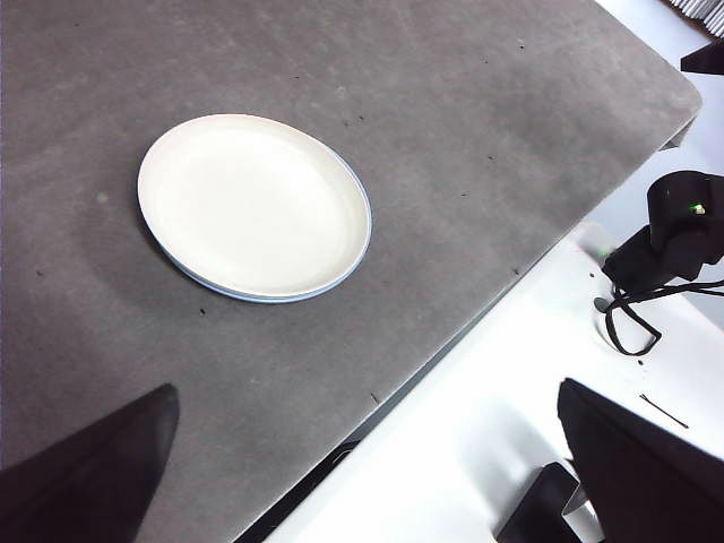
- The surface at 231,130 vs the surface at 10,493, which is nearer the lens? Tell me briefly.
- The surface at 10,493 is the nearer one.
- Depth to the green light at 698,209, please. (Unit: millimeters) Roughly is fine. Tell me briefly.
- Close to 468 mm.
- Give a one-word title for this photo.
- Plate
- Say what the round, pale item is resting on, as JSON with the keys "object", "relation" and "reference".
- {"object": "white plate", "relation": "on", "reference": "grey surface"}
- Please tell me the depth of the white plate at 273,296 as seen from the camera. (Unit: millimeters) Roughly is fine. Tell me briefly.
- 434 mm or so.
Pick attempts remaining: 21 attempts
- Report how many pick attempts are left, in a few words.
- 21 attempts
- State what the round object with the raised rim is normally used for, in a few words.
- serving or holding food
